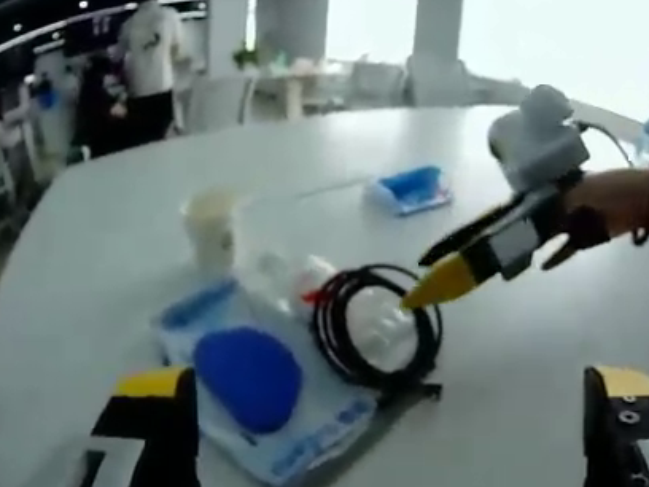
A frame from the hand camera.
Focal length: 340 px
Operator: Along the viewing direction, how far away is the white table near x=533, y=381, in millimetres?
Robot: Close to 235 mm.
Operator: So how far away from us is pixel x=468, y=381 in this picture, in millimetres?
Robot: Maybe 248 mm.
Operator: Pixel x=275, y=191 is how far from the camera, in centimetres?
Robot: Close to 57.8 cm.
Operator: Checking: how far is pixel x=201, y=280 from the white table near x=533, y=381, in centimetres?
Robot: Roughly 35.9 cm in a straight line.
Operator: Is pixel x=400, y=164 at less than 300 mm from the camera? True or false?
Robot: false
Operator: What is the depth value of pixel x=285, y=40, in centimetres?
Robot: Around 491.8 cm.
